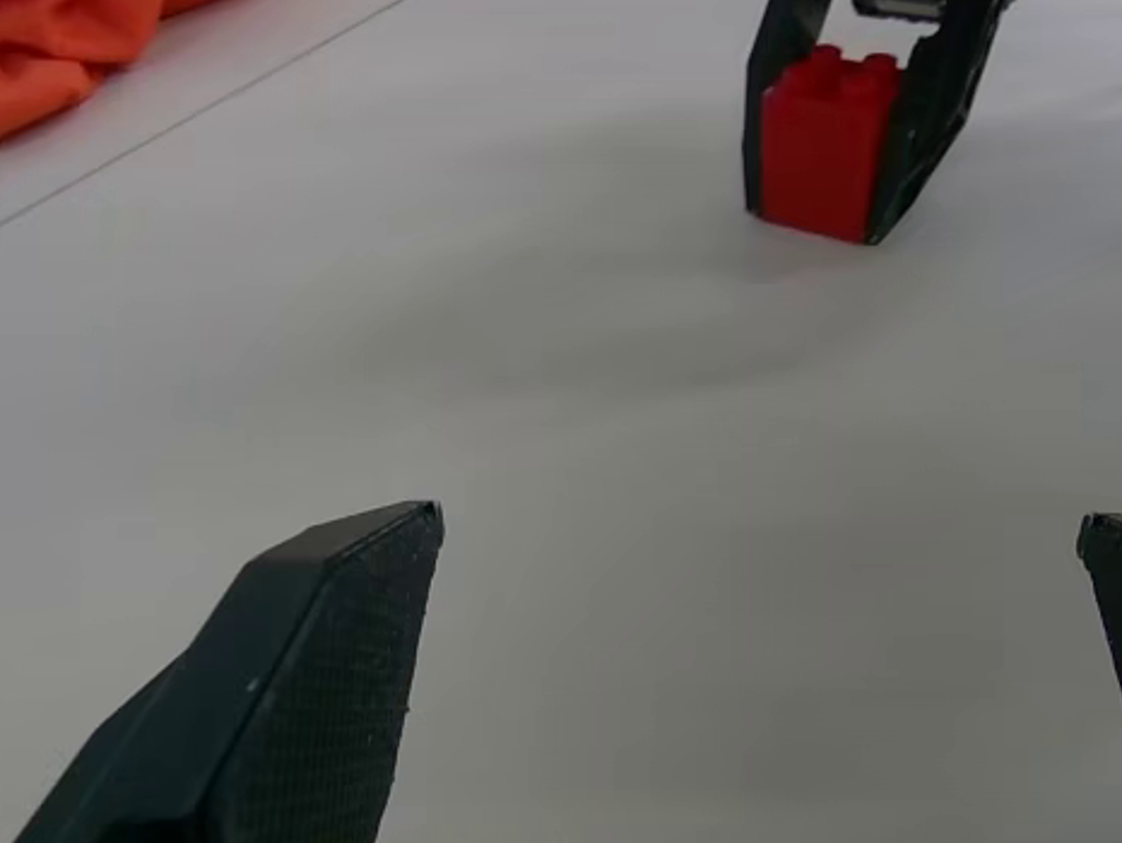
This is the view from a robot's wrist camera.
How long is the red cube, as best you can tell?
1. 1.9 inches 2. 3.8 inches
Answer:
1
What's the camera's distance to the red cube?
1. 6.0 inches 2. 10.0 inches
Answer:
2
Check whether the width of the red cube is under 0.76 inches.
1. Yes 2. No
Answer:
2
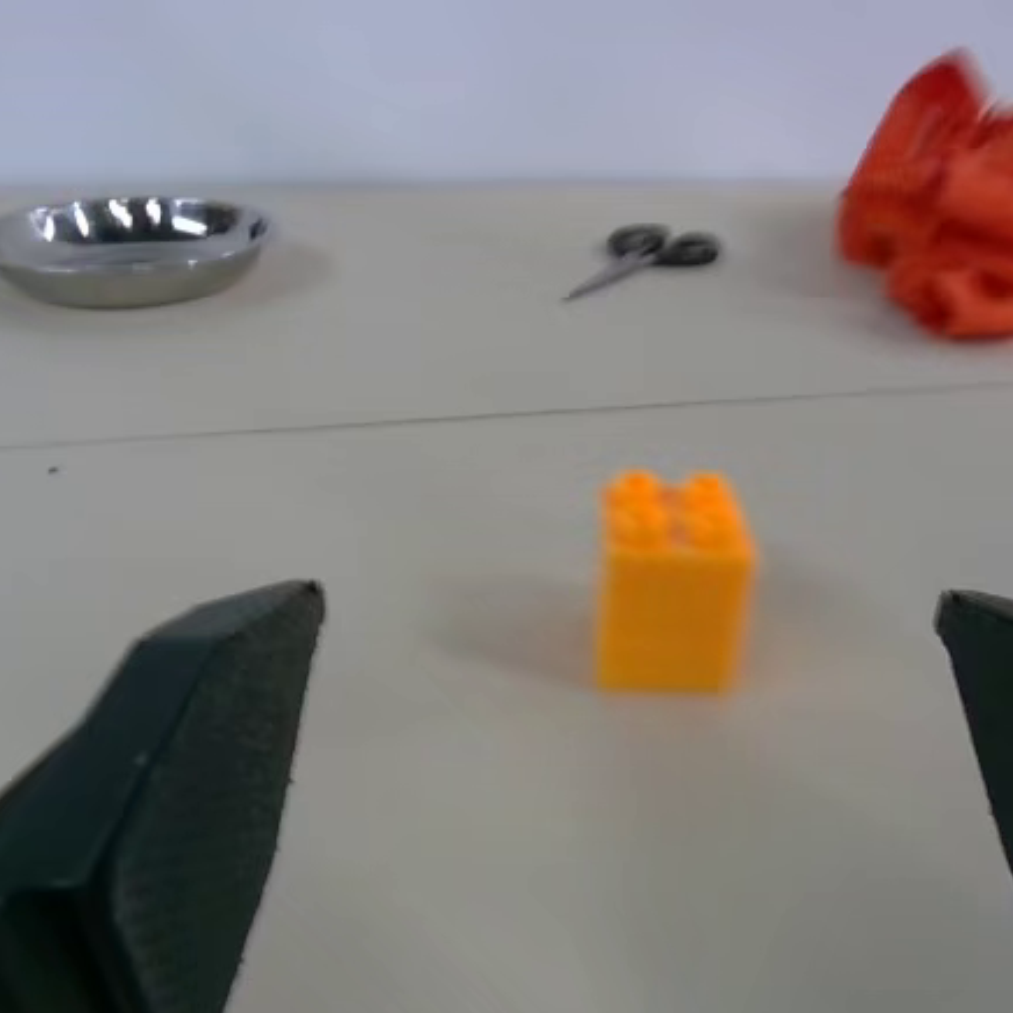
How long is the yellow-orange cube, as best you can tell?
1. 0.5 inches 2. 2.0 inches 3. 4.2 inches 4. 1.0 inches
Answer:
2
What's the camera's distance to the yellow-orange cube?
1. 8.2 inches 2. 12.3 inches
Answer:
1
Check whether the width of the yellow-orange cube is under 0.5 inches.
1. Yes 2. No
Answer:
2
